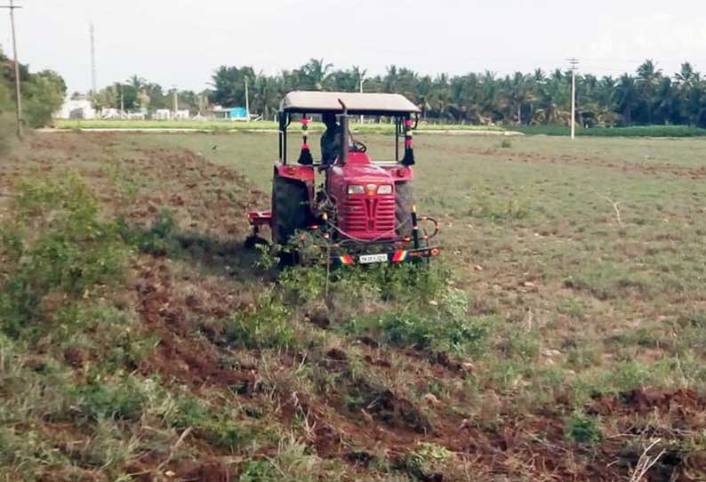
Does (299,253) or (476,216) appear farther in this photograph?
(476,216)

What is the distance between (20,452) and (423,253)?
232 inches

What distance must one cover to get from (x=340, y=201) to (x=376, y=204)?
425mm

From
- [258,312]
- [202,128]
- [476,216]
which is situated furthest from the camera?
[202,128]

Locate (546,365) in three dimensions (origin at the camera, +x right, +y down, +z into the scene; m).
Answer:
(1.66, 1.06, 7.25)

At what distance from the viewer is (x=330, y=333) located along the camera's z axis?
26.3ft

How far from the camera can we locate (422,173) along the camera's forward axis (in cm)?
2733

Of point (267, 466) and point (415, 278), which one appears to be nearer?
point (267, 466)

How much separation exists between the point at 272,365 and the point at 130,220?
8.90 m

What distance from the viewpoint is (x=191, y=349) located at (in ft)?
24.5

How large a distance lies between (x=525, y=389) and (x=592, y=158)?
32074 millimetres

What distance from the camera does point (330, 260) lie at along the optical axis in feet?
31.3

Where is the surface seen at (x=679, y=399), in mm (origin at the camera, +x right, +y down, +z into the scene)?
(2357, 1145, 6105)

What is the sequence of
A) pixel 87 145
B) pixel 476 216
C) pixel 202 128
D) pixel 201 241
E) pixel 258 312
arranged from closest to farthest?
pixel 258 312, pixel 201 241, pixel 476 216, pixel 87 145, pixel 202 128

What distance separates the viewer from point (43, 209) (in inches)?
315

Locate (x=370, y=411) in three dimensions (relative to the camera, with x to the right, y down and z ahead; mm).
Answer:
(126, 1235, 6137)

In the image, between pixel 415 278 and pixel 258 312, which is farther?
pixel 415 278

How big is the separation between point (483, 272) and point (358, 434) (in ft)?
19.3

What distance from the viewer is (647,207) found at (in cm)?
1772

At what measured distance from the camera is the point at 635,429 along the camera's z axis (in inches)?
224

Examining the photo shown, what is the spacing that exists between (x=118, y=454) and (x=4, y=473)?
635mm

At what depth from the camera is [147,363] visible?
22.6ft

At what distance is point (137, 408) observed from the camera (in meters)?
5.62
